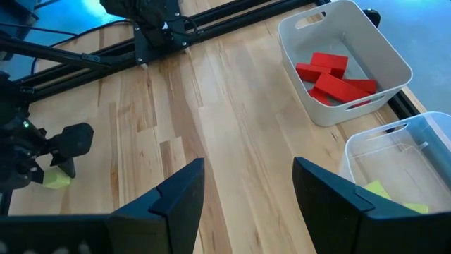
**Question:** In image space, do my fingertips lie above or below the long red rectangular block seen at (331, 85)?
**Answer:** below

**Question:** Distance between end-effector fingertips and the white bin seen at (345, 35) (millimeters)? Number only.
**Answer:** 433

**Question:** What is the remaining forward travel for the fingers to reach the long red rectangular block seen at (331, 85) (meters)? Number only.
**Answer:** 0.288

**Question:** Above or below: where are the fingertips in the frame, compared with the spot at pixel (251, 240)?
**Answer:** above

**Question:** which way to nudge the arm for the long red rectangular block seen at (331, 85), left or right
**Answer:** right

